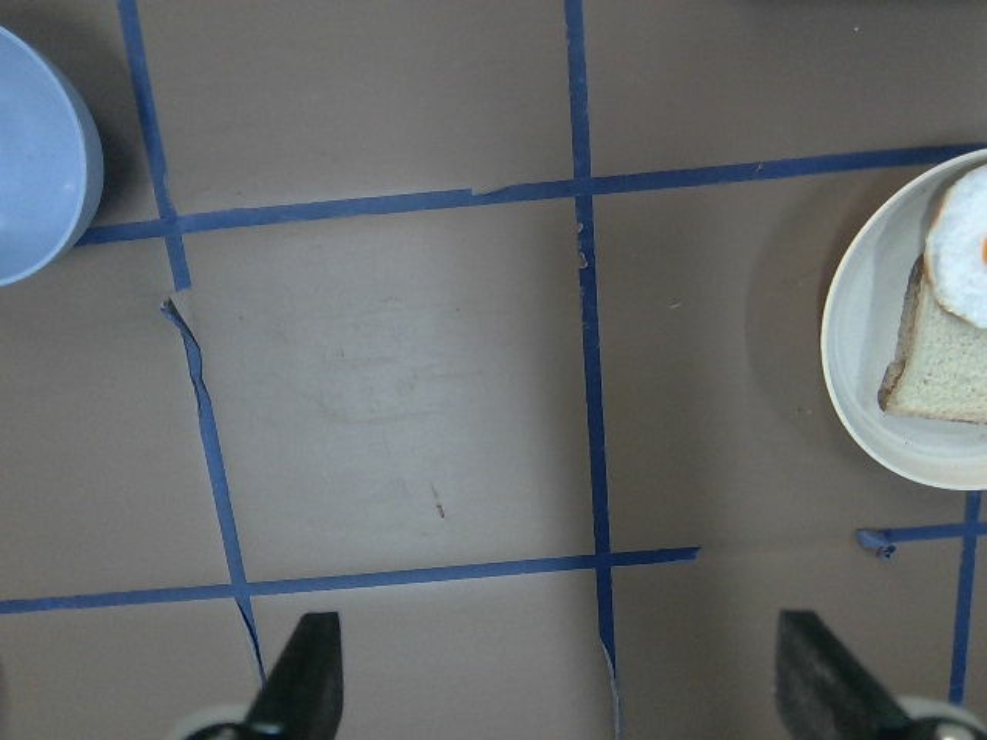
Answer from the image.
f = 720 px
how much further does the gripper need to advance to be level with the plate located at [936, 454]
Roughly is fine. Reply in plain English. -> The plate located at [936, 454] is 28 cm ahead.
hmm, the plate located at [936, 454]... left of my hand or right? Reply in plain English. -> Hmm, right.
